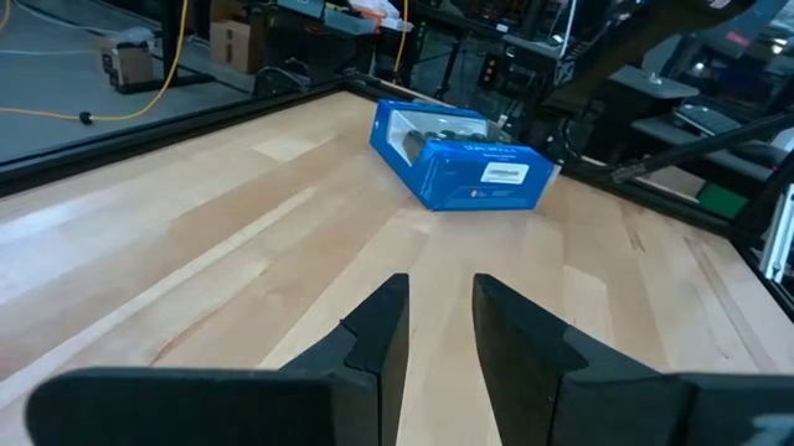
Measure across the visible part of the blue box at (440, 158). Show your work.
Real size ≈ 24.8 cm
Edges: (371, 145), (553, 179)
Size in pixels = √((553 − 371)² + (179 − 145)²) = 185 px
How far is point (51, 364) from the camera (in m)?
0.21
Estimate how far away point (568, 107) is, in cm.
63.9
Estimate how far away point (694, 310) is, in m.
0.44
